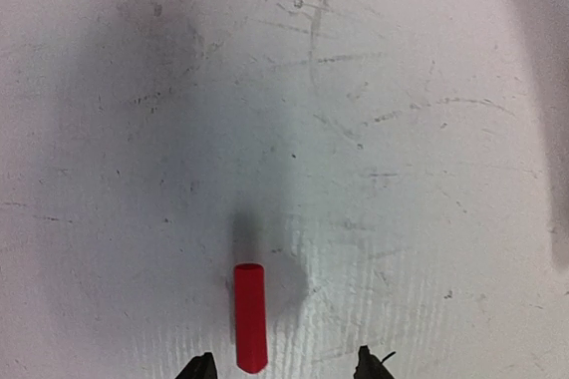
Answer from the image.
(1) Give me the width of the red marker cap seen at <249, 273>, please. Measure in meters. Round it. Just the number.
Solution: 0.01
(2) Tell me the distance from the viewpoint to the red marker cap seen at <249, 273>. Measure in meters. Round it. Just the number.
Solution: 0.12
